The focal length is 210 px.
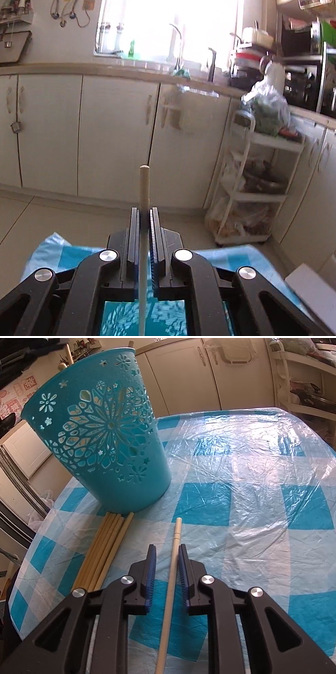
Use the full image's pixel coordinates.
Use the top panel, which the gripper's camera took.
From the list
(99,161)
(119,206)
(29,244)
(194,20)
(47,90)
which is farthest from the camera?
(194,20)

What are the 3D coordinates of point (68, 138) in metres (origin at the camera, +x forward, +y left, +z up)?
(0.960, 0.497, 0.148)

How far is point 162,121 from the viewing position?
98.7cm

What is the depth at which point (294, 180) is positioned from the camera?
3.132 ft

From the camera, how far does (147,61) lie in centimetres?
135.6

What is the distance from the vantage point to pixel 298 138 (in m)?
0.87

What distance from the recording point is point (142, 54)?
4.444ft

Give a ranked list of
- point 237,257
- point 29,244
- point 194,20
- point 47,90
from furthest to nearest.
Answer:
point 194,20 > point 47,90 > point 29,244 > point 237,257

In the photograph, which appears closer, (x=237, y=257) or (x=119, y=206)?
(x=237, y=257)

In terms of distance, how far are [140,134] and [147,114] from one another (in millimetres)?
105

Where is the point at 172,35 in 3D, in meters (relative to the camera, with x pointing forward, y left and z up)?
(1.323, -0.066, 0.971)

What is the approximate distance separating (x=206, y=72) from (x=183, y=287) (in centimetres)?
157.2

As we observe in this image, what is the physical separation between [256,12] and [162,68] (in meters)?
0.97

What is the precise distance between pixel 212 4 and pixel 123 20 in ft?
2.41

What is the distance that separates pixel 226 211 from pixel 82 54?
1.37 m

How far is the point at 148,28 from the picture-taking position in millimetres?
1278

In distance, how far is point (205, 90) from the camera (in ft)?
3.10

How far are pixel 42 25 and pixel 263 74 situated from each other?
62.13 inches

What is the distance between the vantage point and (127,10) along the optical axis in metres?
1.20

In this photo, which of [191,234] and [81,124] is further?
[191,234]

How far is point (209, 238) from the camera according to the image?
108.8 centimetres

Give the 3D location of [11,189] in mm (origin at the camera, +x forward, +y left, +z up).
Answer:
(1018, 960, -142)

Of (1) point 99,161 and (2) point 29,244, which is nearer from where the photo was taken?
(2) point 29,244
